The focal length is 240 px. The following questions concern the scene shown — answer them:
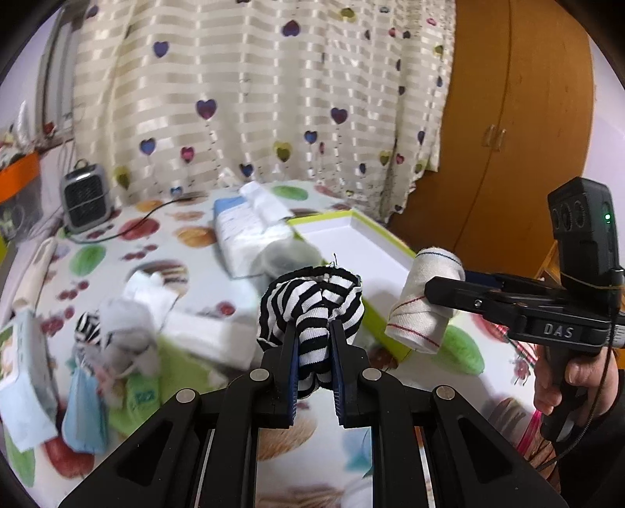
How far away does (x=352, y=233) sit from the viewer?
464mm

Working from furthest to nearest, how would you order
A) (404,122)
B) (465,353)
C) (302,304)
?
1. (404,122)
2. (465,353)
3. (302,304)

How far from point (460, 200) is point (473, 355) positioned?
0.860 m

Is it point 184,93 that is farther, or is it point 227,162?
point 227,162

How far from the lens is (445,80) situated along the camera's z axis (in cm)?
68.6

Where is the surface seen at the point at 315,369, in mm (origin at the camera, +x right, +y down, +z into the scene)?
(1, 45, 98)

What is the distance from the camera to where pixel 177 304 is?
262 mm

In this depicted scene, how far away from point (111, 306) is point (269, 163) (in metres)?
0.692

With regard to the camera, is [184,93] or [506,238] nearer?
[184,93]

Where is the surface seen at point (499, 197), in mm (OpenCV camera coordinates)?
(750, -274, 720)

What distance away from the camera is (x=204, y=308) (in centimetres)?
26.6

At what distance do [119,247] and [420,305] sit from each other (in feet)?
1.483

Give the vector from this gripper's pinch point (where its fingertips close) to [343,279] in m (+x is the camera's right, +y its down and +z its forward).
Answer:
(0.018, -0.027, 0.005)

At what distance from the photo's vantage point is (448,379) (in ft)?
0.748

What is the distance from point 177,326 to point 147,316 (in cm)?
4.3

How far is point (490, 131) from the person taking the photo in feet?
2.144

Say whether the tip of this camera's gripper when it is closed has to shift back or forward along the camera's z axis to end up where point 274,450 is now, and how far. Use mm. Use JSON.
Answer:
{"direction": "forward", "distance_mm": 26}

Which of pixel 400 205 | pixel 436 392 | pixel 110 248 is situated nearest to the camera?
pixel 436 392

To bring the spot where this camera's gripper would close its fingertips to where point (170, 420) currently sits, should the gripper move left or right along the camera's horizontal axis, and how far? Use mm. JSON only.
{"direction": "left", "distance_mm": 42}

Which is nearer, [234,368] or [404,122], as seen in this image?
[234,368]

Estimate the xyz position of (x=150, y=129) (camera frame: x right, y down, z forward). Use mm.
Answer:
(-414, -349, 440)

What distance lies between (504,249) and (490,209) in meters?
0.172

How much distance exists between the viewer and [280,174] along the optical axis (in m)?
0.769

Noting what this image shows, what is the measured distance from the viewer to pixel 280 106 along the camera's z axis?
618 mm

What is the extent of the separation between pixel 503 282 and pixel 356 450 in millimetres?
193

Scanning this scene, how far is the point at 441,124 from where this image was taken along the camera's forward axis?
2.728 ft

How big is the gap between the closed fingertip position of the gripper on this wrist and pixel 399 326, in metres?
0.064
